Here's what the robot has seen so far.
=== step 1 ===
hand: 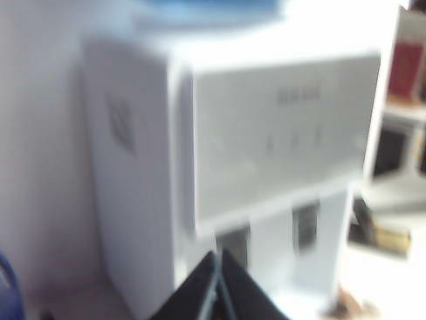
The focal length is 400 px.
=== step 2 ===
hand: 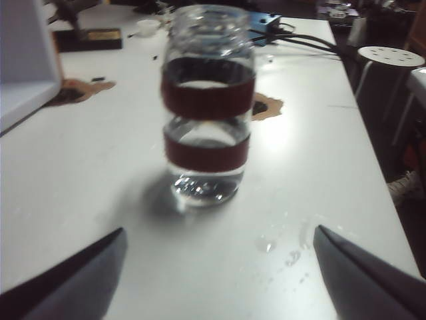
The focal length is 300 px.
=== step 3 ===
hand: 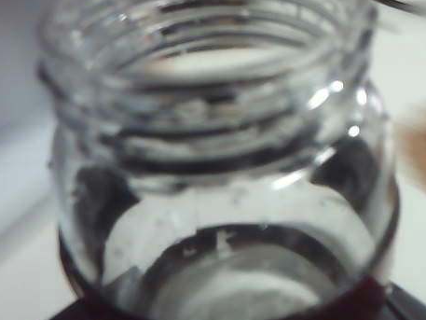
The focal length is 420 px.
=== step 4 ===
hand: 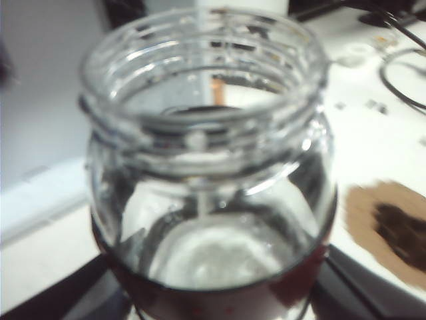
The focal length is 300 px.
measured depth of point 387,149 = 33 centimeters.
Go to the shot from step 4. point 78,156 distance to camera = 30 centimeters.
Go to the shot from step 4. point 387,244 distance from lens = 25 centimeters.
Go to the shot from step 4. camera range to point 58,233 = 28 centimeters.
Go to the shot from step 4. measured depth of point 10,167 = 26 centimeters.
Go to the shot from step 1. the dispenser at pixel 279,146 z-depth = 38 centimeters.
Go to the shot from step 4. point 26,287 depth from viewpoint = 25 centimeters.
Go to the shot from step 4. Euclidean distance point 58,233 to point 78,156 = 7 centimeters.
